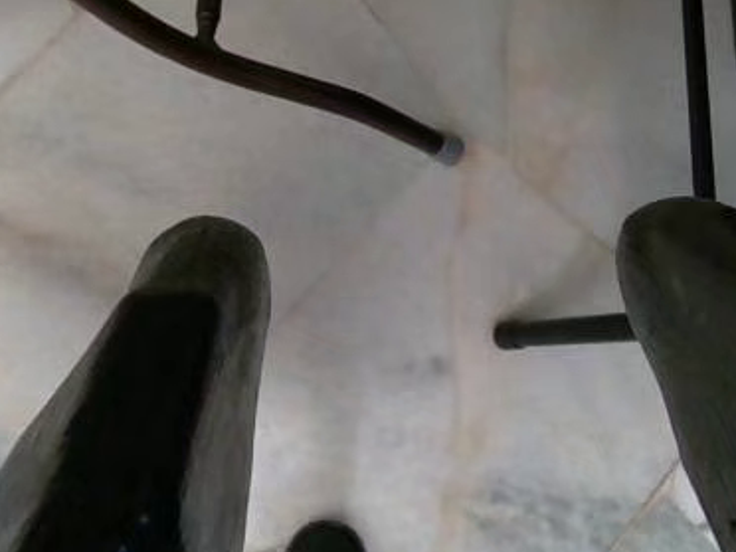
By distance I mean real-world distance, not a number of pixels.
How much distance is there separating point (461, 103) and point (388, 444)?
29.5cm

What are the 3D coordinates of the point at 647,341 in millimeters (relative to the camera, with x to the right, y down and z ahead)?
(33, 8, 97)

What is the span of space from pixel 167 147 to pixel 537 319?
1.129 ft

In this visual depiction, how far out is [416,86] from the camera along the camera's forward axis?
27.32 inches

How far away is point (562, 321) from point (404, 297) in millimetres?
131

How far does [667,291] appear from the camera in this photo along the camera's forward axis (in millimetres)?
89

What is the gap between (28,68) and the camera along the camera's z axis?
0.676 metres

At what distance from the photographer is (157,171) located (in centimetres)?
67.1

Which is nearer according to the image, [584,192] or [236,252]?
[236,252]

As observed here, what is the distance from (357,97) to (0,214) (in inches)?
12.51

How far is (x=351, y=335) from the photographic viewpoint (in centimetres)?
66.4

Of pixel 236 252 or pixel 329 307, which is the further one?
pixel 329 307

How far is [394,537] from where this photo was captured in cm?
64.8

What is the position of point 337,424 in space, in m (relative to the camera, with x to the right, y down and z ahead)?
(-0.025, 0.119, 0.655)

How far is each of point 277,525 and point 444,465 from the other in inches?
5.51

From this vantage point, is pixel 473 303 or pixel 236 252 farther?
pixel 473 303

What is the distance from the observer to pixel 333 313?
2.184 feet

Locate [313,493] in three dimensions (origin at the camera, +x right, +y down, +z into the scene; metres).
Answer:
(-0.044, 0.173, 0.648)

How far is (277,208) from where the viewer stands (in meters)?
0.674

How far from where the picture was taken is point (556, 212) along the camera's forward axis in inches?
27.00

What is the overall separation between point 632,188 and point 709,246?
0.638 meters
